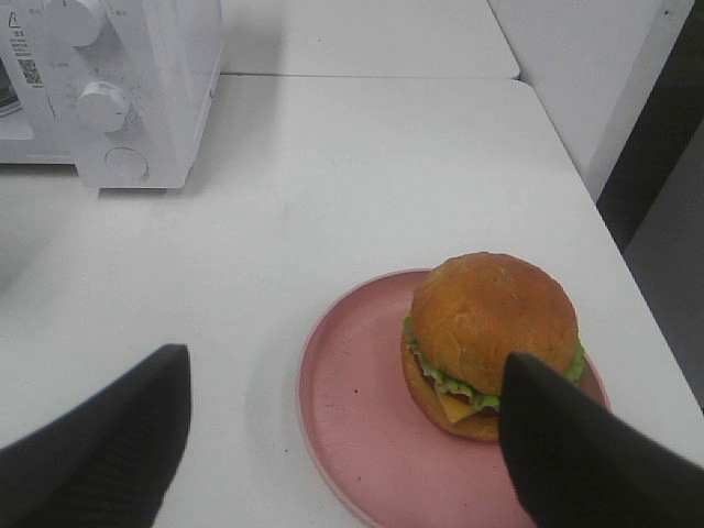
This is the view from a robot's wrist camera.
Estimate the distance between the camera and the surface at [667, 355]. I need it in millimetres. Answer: 423 millimeters
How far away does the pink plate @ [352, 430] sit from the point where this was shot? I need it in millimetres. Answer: 363 millimeters
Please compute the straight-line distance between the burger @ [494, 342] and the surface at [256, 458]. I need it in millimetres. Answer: 170 millimeters
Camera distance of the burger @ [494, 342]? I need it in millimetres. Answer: 313 millimeters
